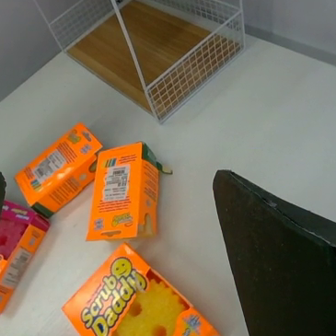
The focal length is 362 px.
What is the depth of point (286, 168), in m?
0.453
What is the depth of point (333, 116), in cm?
47.3
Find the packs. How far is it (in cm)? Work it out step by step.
Pixel: (59, 166)
Endpoints: (26, 201), (99, 141)
Span in pixels = sqrt((99 - 26)^2 + (201 - 141)^2) = 94 px
Physical span: about 13.2 cm
Depth = focal length * physical span / span in pixels = 362 * 13.2 / 94 = 50.8 cm
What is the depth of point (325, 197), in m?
0.416
